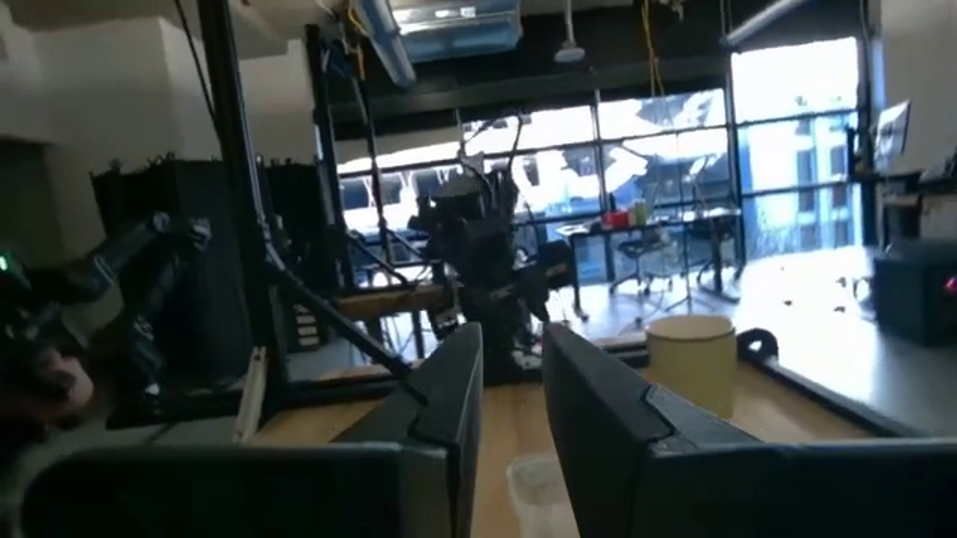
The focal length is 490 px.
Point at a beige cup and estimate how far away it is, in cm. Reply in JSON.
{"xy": [693, 342], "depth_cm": 50.7}
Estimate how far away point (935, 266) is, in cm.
277.6
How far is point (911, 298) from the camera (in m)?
2.880
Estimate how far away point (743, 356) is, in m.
0.730
